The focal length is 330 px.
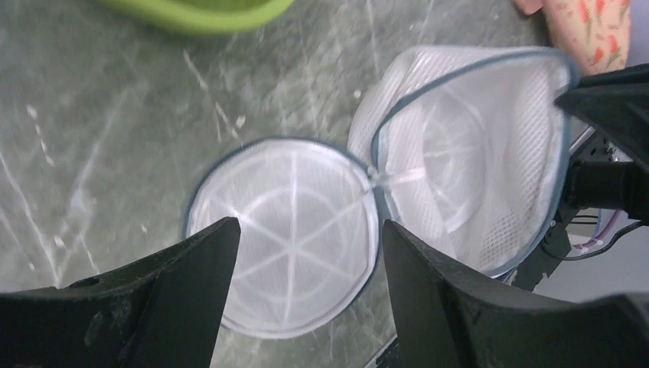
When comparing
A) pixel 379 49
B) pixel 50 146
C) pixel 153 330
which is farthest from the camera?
pixel 379 49

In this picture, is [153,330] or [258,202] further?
[258,202]

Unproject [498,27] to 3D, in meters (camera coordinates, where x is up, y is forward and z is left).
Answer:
(0.189, 0.389, -0.208)

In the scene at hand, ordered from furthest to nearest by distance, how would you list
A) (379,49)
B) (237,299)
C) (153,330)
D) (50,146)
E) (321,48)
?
(379,49)
(321,48)
(237,299)
(50,146)
(153,330)

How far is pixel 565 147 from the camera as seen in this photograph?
0.22 metres

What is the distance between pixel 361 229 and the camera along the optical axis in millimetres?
277

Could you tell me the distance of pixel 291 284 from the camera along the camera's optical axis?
0.839 feet

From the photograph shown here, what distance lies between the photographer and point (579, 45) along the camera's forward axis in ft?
1.25

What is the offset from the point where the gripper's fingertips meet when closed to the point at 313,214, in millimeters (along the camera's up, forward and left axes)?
(-4, 107, 2)

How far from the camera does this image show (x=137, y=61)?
0.740ft

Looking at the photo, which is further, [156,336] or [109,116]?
[109,116]

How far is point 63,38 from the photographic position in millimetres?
207

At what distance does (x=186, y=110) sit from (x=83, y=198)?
9.0cm

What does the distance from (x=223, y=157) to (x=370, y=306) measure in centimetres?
19.7

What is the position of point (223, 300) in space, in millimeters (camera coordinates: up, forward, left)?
(-45, 129, 39)

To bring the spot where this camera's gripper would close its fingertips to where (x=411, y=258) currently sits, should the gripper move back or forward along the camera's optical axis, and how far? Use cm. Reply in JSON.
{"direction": "back", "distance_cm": 4.7}

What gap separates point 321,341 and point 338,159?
0.542ft

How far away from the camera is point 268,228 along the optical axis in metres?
0.24

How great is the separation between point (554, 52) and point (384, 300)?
0.25 meters

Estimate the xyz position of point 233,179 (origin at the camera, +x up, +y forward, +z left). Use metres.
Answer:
(0.005, 0.245, 0.067)

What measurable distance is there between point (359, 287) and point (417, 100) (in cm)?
16.4

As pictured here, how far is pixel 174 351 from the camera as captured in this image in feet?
0.29

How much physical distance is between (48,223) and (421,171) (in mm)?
256

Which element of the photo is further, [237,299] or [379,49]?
[379,49]

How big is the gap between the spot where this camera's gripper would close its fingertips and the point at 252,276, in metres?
0.12

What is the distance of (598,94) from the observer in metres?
0.21

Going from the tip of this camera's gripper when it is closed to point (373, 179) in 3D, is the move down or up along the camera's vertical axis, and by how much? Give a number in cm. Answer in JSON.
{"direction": "up", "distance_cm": 2.3}
